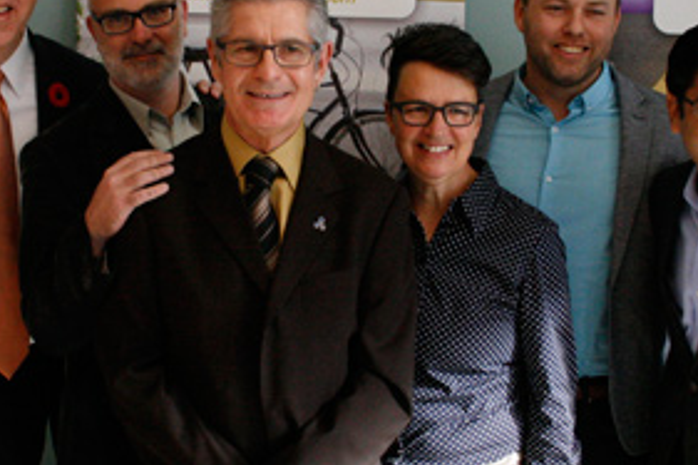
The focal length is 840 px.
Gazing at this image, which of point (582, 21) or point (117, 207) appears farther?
point (582, 21)

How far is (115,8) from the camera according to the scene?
187cm

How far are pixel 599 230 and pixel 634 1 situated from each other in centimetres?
95

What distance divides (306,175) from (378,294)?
0.25m

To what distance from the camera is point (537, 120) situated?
217 cm

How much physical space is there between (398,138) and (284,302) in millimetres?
523

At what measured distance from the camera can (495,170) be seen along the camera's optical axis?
7.08 ft

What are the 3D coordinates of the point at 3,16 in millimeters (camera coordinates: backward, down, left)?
(-1895, -504, 806)

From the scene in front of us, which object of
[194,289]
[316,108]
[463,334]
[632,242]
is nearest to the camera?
[194,289]

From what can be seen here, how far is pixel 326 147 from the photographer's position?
157 cm

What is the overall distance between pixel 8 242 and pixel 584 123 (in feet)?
4.72

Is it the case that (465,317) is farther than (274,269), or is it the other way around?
(465,317)

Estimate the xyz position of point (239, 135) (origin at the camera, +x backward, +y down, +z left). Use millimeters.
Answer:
(-1523, -178, 201)

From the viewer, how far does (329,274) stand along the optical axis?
1.47 meters

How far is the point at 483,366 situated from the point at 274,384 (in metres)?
0.50

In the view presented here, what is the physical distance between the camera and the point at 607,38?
6.99ft

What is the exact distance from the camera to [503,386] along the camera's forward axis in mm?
1785

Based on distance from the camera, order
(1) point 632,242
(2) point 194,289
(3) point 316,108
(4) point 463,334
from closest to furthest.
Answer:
(2) point 194,289, (4) point 463,334, (1) point 632,242, (3) point 316,108

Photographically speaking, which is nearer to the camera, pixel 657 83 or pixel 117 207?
pixel 117 207

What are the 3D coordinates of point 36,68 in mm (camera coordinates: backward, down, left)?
(-2001, -402, 767)

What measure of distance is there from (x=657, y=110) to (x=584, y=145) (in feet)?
0.72

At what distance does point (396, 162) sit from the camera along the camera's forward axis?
249cm

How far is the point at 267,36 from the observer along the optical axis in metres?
1.44
